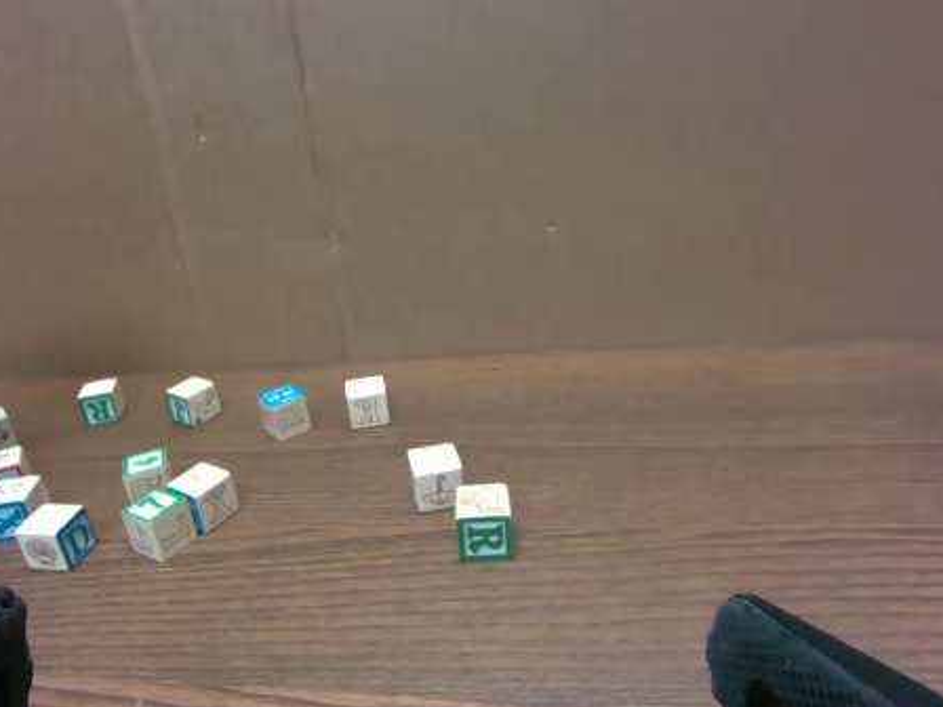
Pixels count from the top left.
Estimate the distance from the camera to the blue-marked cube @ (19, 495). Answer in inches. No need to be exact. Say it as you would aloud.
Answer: eighteen inches
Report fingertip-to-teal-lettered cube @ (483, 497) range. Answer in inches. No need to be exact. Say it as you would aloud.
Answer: twelve inches
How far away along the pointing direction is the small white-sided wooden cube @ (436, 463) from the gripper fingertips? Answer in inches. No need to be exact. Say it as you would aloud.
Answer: eleven inches
